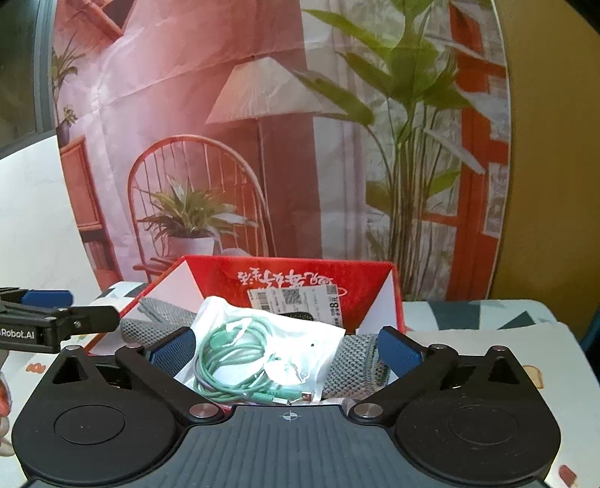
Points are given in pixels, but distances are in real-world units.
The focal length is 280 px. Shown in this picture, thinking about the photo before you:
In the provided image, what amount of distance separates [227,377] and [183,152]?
20.75 inches

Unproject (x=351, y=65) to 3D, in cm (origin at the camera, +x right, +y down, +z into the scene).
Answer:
(12.0, -35.4, 41.2)

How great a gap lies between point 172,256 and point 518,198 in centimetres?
84.8

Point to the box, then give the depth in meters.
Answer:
[392, 297], 0.287 meters

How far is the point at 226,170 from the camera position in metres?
0.577

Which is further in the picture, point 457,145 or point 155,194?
point 155,194

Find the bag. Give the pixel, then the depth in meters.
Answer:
(263, 345), 0.249 meters

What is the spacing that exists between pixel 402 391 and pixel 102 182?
0.886 metres

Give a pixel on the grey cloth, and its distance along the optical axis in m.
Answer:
(349, 370), 0.195 m

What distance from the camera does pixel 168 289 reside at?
0.371 metres

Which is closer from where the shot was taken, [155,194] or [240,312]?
[240,312]

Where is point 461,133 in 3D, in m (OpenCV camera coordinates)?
(0.325, -0.234, 0.407)

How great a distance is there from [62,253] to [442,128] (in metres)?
1.357

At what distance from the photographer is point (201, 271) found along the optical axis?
41.6 cm

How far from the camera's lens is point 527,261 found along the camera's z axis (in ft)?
1.432

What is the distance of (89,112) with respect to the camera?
585mm

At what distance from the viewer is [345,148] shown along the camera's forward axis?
49.3 centimetres

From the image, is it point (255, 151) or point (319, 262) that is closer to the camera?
point (319, 262)

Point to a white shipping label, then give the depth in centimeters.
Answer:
[296, 298], 38.7 centimeters

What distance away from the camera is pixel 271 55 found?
1.432 ft

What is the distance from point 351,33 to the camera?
0.379 m
